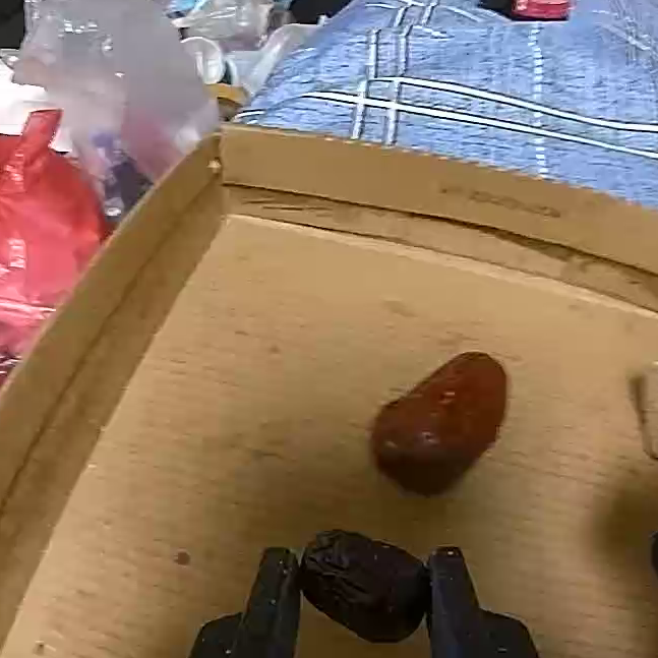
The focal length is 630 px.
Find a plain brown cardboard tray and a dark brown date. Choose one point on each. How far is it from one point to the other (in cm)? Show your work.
Plain brown cardboard tray: at (187, 421), depth ≈ 17.1 cm
Dark brown date: at (429, 435), depth ≈ 15.0 cm
Offset across the image ≈ 6.5 cm
Depth offset = 17.1 − 15.0 = 2.1 cm
Distance = √(offset across the image² + depth offset²) = √(6.5² + 2.1²) = 6.8 cm
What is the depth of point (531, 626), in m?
0.14
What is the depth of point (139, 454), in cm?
16.4
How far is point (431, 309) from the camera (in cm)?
20.3
